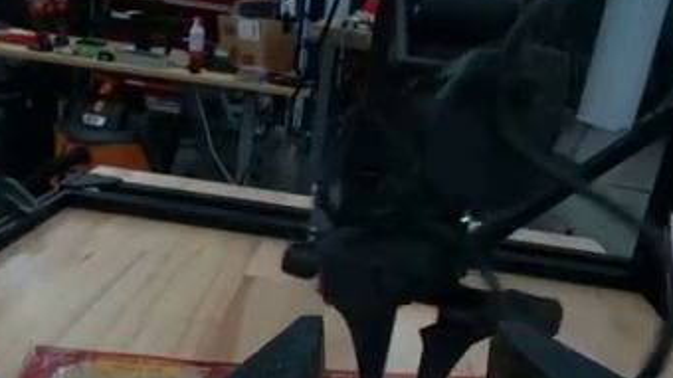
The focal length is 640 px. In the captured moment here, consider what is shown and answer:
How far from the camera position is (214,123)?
3.489 m

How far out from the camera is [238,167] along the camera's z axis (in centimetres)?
332.9

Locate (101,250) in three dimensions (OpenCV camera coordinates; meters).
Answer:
(-0.253, 0.067, 0.696)

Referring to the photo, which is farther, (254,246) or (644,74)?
(644,74)

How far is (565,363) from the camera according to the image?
83 millimetres

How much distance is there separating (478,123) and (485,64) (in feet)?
0.092

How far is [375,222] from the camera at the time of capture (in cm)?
35.1

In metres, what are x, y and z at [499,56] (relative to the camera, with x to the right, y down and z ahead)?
(0.078, -0.063, 0.309)

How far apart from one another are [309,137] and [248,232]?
261.4cm

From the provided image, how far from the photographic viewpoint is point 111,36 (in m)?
3.430

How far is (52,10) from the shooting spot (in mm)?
3091

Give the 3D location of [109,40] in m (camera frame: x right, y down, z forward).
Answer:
(-1.162, -0.756, 3.392)

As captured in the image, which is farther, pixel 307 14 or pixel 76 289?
pixel 307 14

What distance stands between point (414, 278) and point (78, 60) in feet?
9.470

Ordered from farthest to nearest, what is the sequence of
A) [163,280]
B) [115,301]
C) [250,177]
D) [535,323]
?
[250,177]
[163,280]
[115,301]
[535,323]

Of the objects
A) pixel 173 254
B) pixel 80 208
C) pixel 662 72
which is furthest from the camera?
pixel 662 72

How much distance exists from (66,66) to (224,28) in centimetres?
75.3

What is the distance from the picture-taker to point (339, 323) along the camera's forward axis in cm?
60.6

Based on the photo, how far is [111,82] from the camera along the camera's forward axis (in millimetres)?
3096

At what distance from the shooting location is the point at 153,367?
19.19 inches

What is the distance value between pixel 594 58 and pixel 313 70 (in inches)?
113.75

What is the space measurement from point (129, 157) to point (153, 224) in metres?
2.266

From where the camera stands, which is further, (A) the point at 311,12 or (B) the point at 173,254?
(A) the point at 311,12
